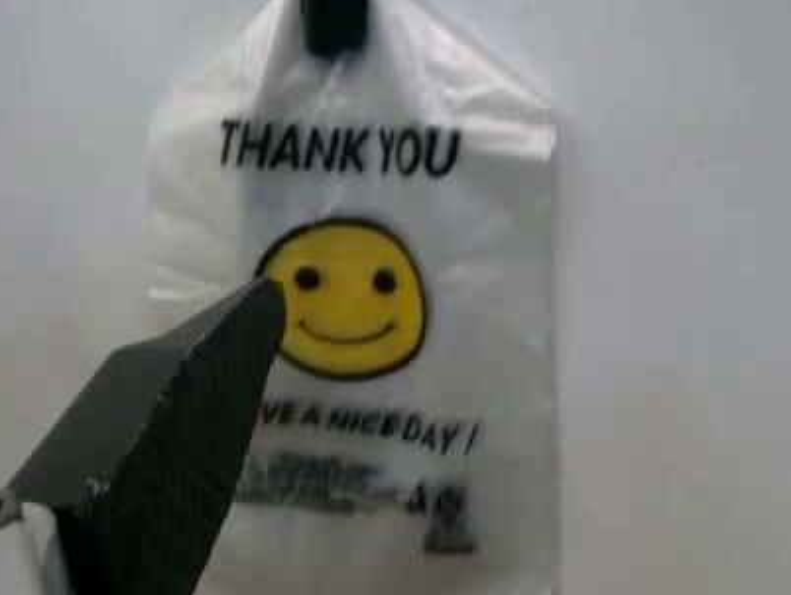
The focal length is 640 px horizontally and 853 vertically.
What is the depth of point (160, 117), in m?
0.461
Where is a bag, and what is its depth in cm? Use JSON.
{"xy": [363, 164], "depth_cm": 44.9}
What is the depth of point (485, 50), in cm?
42.6
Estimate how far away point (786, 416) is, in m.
0.432
